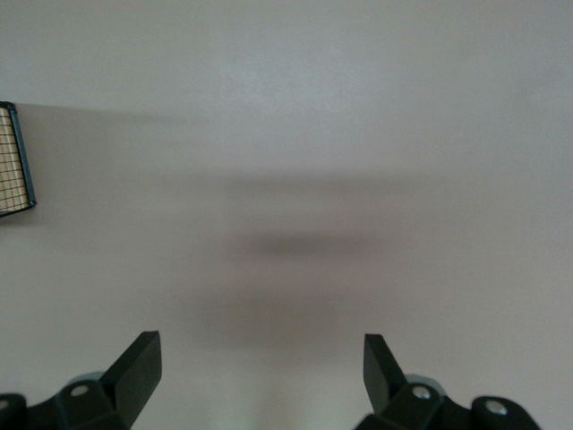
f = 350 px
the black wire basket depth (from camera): 519mm
